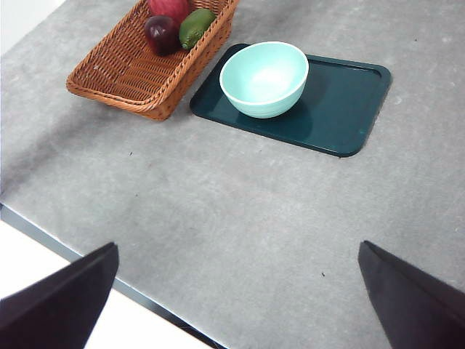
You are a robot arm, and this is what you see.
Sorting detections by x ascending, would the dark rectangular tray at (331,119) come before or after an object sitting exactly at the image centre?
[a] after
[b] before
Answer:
[a] after
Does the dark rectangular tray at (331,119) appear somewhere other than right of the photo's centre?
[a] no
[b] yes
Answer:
[a] no
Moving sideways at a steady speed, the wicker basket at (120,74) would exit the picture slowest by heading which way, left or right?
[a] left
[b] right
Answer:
[b] right
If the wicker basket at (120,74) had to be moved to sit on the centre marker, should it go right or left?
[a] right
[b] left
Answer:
[a] right
